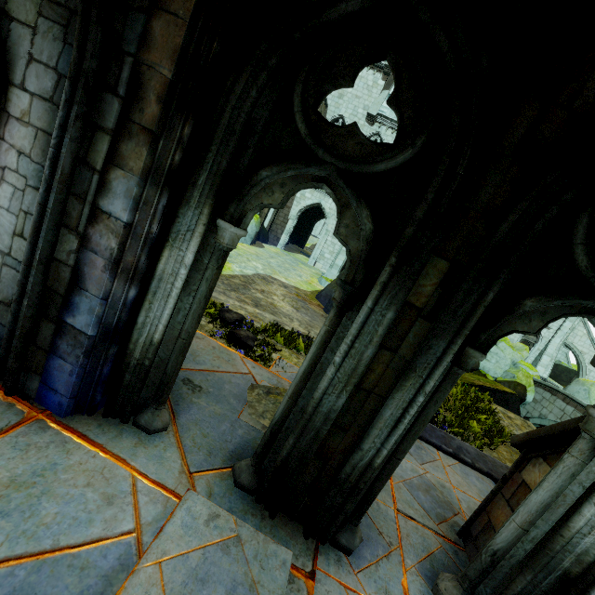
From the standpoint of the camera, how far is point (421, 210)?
2115mm

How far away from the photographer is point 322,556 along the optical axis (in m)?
2.64

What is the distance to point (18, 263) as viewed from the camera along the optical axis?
2.57 meters

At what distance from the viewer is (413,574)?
2.90 meters

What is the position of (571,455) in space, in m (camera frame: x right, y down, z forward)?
(2.19, 1.26, 2.38)

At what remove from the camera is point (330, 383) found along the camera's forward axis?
97.4 inches

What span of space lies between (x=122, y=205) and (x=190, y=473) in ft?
7.88

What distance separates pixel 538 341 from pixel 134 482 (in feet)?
112

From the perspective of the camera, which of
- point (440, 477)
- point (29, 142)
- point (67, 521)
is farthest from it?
point (440, 477)

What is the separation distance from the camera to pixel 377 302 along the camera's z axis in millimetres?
2303

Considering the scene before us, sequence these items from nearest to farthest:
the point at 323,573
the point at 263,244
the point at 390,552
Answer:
the point at 323,573 < the point at 390,552 < the point at 263,244

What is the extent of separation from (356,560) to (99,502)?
2.29 metres

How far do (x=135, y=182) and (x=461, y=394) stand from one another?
8884mm

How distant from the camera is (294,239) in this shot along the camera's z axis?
3550 cm

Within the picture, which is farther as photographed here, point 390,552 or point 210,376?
point 210,376

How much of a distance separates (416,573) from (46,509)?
10.7 feet

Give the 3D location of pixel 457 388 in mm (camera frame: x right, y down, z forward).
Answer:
(4654, 2630, 8633)

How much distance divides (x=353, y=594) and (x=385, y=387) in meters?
1.76

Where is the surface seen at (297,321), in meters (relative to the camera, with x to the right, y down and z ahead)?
(0.02, 0.78, 9.77)

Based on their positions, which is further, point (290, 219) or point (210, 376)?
point (290, 219)

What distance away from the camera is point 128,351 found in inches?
106

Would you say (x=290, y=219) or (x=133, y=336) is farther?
(x=290, y=219)

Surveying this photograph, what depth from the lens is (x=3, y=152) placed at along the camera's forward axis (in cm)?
242
